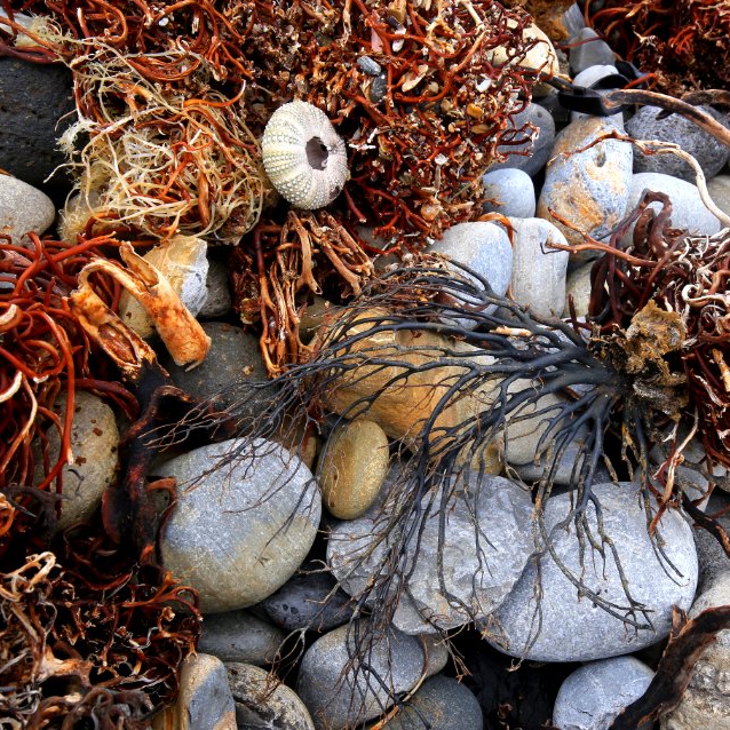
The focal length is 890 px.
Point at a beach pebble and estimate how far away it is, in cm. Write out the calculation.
Pixel: (573, 611)
Endpoints: (498, 648), (685, 524)
Size in pixels = √((685 - 498)² + (648 - 524)²) = 224 px
Physical size ≈ 11.8 cm
Distance = focal length · physical size / size in pixels = 890 · 11.8 / 224 = 46.9 cm
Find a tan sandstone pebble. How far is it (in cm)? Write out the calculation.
Pixel: (354, 468)
Endpoints: (340, 518), (366, 420)
Size in pixels = √((366 - 340)² + (518 - 420)²) = 101 px
Physical size ≈ 5.3 cm
Distance = focal length · physical size / size in pixels = 890 · 5.3 / 101 = 46.7 cm
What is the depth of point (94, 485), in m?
0.411
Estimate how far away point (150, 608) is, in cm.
39.5
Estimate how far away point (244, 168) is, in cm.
45.6
